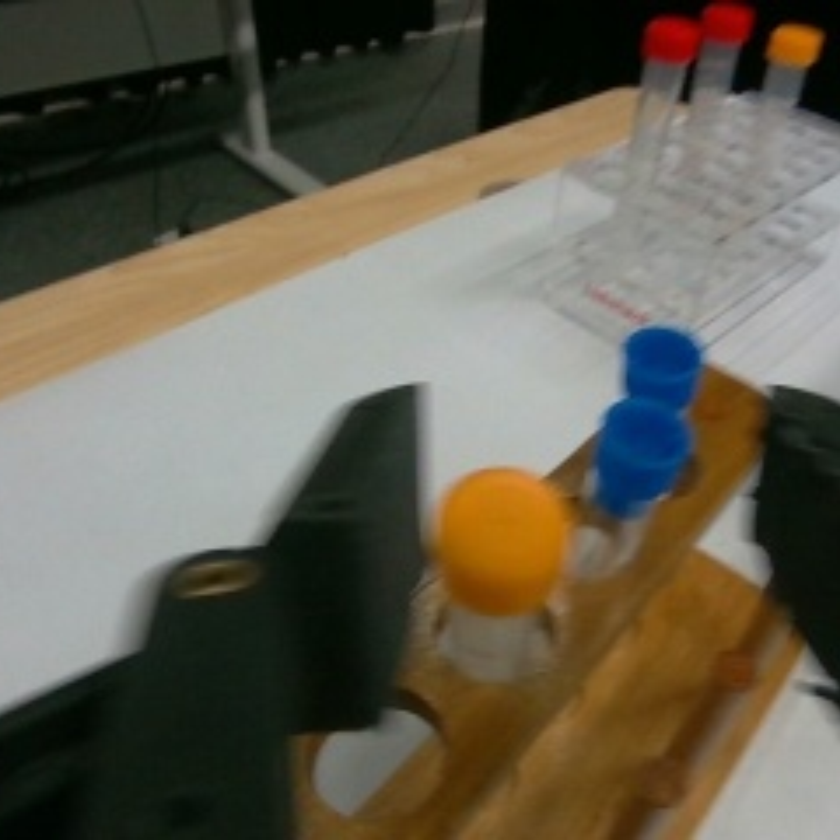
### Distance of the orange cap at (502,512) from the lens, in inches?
4.4 in

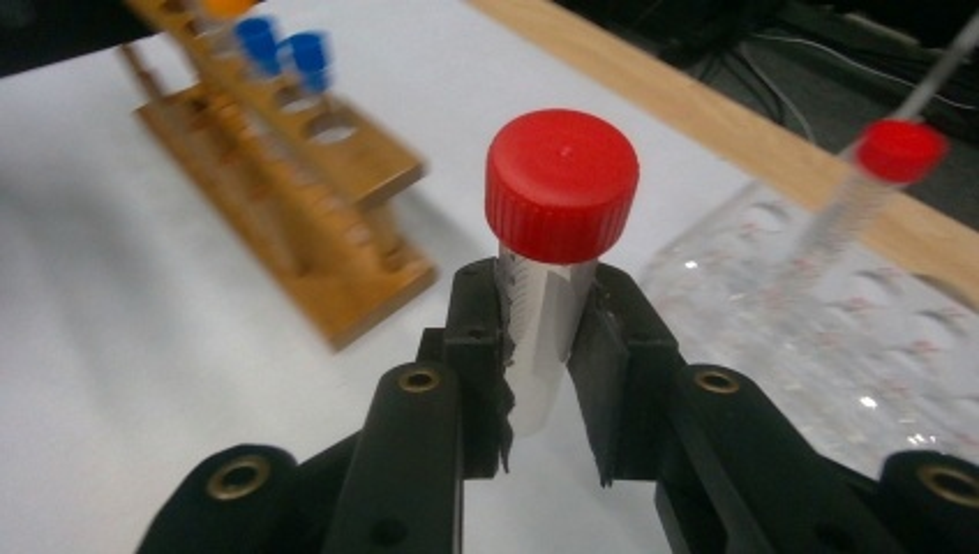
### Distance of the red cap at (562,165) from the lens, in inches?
2.4 in

